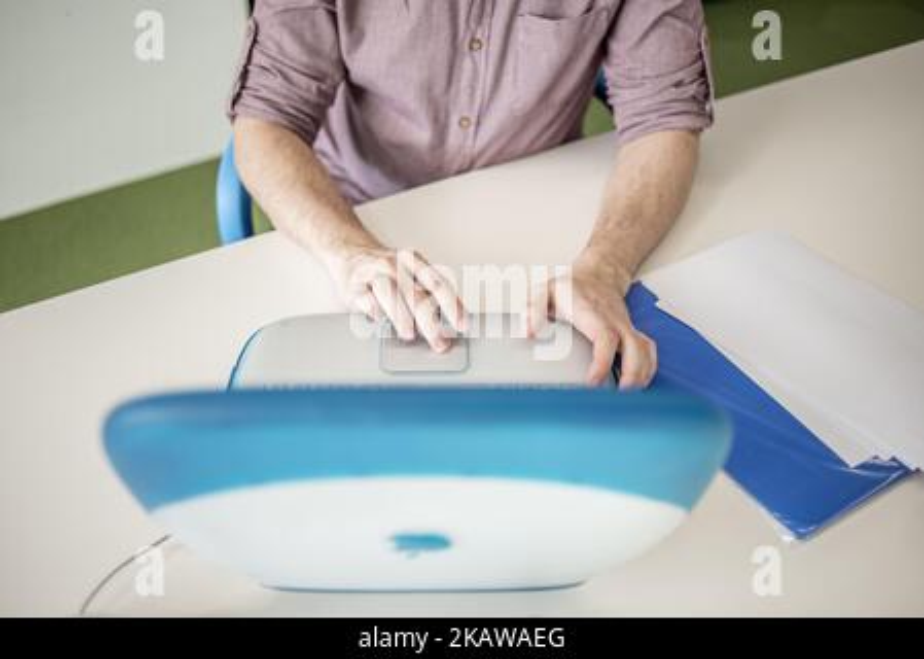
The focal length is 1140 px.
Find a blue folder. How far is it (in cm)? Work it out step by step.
Location: (762, 431)
Opposite edges: (628, 303), (848, 509)
Span in pixels = sqrt((848 - 628)^2 + (509 - 303)^2) = 301 px
Actual span: about 22.1 cm
Distance from the camera = focal length * actual span / span in pixels = 1140 * 22.1 / 301 = 83.7 cm
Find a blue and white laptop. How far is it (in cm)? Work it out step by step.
Location: (414, 464)
Opposite edges: (112, 458), (717, 470)
Span in pixels = sqrt((717 - 112)^2 + (470 - 458)^2) = 605 px
Actual span: about 31.4 cm
Distance from the camera = focal length * actual span / span in pixels = 1140 * 31.4 / 605 = 59.2 cm
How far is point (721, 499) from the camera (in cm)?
81.8
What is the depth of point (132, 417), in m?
0.558
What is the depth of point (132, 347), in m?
0.925
